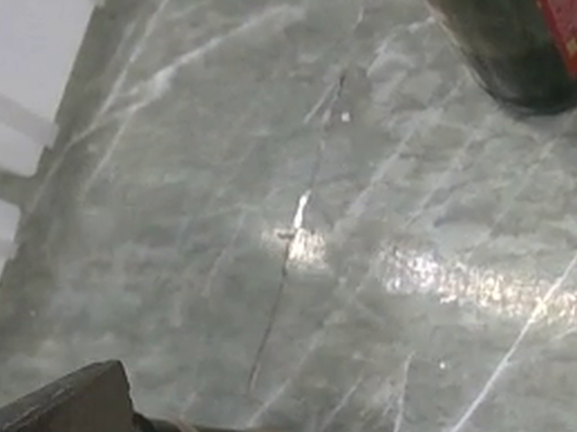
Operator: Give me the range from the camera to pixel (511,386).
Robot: 0.367 m
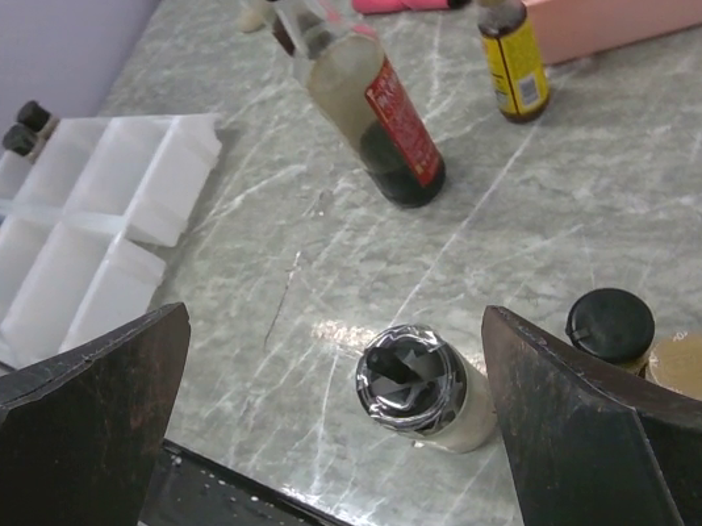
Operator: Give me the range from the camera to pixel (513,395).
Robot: 0.122 m
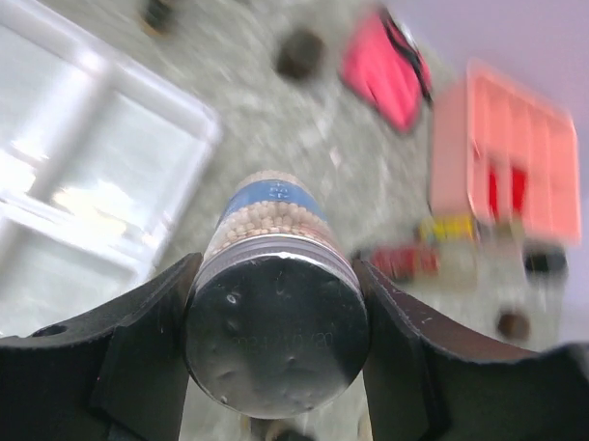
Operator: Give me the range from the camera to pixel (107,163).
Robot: 0.383 m
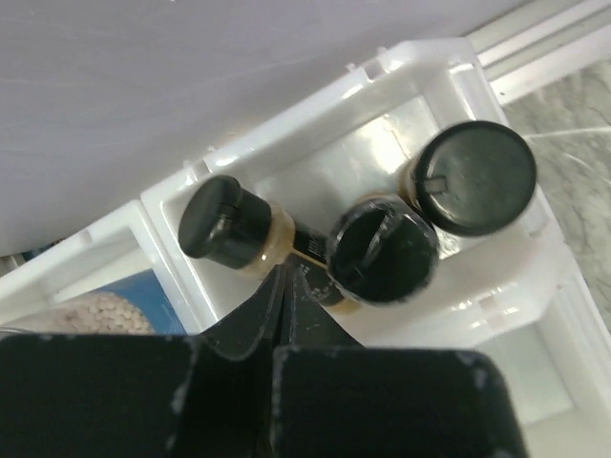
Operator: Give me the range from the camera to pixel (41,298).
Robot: 0.273 m
